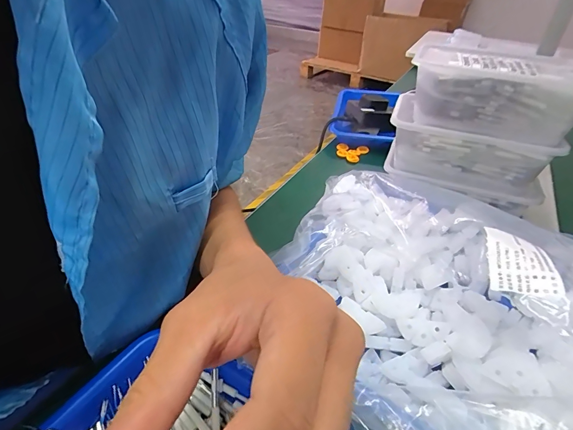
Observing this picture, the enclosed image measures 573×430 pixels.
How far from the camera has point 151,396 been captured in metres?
0.109

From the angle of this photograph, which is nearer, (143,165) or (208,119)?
(143,165)

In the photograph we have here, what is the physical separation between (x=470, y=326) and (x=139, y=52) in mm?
286

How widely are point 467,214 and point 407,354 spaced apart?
0.160m

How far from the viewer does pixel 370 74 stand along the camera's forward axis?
252.1 cm

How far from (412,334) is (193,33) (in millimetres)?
257

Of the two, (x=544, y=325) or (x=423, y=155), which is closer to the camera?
(x=544, y=325)

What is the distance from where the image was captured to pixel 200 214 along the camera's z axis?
0.794 feet

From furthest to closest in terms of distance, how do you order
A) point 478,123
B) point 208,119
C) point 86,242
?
1. point 478,123
2. point 208,119
3. point 86,242

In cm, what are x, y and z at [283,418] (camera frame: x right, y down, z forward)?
(-0.1, 5.6, 9.4)

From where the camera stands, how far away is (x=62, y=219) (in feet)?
0.523

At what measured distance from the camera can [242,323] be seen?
0.136 meters

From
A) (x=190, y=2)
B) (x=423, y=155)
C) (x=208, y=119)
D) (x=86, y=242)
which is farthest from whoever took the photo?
(x=423, y=155)

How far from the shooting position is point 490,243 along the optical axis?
0.805 ft

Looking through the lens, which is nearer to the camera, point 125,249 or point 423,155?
point 125,249

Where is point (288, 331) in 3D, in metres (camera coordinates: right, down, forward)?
(0.001, 0.040, 0.118)

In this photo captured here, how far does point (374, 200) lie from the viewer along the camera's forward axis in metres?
0.370

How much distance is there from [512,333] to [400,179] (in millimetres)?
194

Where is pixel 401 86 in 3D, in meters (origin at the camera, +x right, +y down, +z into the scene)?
(0.320, -0.358, 0.957)

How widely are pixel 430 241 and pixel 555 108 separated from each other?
0.158m

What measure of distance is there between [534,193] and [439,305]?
17.9 cm

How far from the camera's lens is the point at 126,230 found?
20.4 cm

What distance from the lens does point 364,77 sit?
2.506 m
